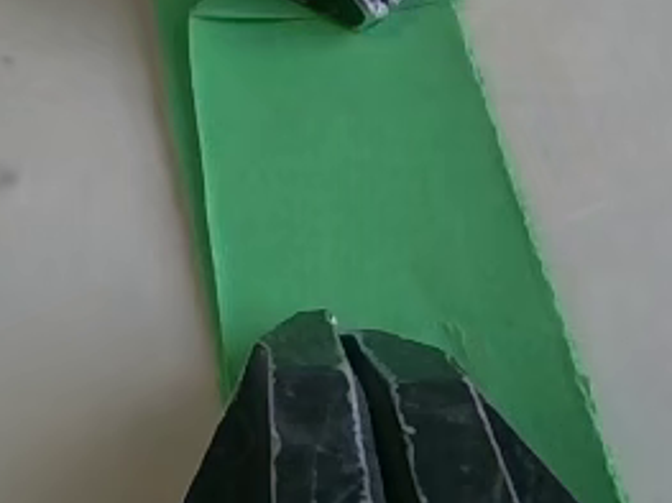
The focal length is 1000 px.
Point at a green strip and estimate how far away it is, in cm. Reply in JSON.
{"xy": [341, 151], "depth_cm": 11.6}
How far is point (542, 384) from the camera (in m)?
0.102
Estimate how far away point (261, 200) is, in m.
0.114
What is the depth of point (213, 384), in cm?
10.5
